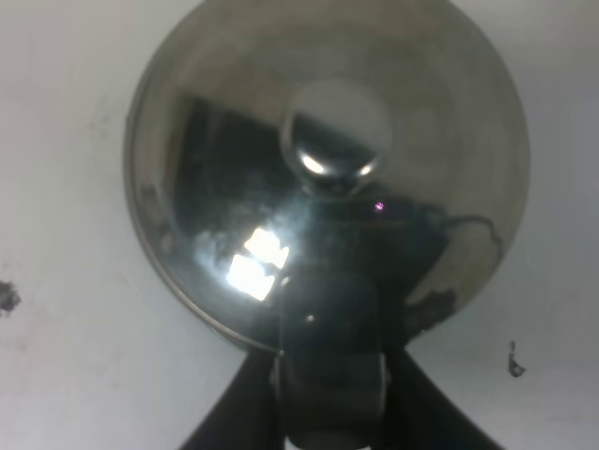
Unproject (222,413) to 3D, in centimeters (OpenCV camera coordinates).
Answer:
(-1.3, 3.0, 9.2)

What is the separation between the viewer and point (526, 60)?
8.03 inches

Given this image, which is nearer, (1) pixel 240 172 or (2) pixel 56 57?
(1) pixel 240 172

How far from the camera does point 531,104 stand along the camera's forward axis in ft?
0.66

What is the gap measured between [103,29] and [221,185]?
0.07 meters

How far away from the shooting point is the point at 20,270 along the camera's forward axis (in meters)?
0.18

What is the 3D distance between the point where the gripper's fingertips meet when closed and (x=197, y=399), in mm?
77

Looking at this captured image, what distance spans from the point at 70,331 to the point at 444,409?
133 millimetres

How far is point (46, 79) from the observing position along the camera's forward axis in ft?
0.63

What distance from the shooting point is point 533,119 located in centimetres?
20.2

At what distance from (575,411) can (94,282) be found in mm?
163

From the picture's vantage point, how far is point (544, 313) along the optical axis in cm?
19.4

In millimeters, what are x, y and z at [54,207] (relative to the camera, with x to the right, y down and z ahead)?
(-80, -6, 186)

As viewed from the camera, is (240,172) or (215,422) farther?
(240,172)

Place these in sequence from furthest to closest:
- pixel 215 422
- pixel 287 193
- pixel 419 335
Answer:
1. pixel 419 335
2. pixel 287 193
3. pixel 215 422

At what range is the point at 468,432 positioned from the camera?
84mm

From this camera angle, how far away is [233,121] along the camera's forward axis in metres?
0.17

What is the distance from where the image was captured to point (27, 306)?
0.600ft

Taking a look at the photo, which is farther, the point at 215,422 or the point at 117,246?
the point at 117,246

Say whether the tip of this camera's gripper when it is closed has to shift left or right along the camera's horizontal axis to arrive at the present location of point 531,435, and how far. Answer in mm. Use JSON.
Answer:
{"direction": "right", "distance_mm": 73}

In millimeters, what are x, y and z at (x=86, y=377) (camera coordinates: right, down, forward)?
(-68, 48, 182)

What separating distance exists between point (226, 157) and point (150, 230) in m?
0.04

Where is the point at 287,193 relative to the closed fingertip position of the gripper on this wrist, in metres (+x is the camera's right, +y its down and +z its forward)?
(-0.007, -0.039, 0.048)

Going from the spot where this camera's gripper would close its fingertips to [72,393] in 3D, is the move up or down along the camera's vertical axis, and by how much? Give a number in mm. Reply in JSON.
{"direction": "down", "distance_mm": 23}

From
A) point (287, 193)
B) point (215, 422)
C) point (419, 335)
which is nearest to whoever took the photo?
point (215, 422)

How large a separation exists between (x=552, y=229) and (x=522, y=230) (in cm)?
1.1

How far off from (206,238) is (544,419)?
125 mm
